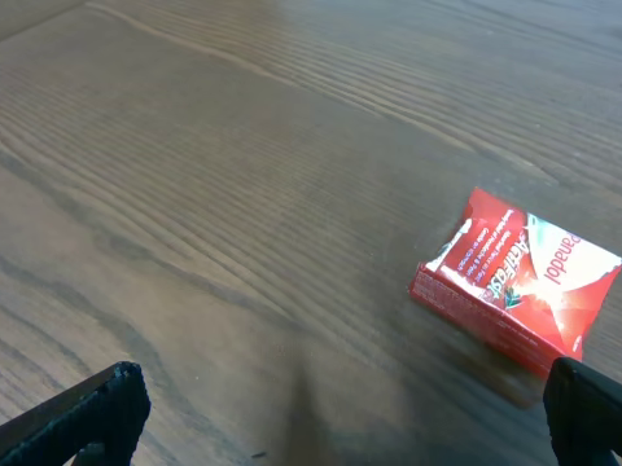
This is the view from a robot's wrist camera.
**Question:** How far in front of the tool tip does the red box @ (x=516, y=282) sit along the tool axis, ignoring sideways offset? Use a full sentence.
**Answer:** The remaining forward travel before the fingers are even with the red box @ (x=516, y=282) is 10.0 cm.

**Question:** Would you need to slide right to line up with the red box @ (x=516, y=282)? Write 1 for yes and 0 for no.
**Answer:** 1

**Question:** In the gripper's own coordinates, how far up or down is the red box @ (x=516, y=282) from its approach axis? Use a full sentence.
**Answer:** For the arm to point straight at the red box @ (x=516, y=282), its up/down shift in gripper coordinates is 3.8 cm down.

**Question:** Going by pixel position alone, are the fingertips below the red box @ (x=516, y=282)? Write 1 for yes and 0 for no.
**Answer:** 1.

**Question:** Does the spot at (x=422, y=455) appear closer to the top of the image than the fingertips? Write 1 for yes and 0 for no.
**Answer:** 0.

